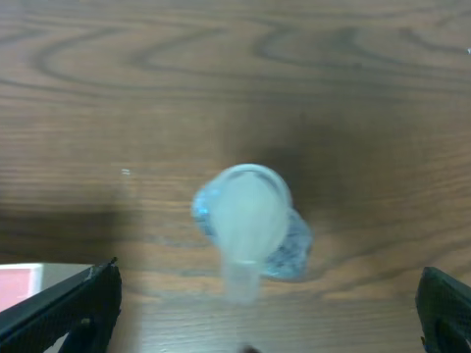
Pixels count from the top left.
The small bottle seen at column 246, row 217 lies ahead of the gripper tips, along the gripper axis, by 48 mm.
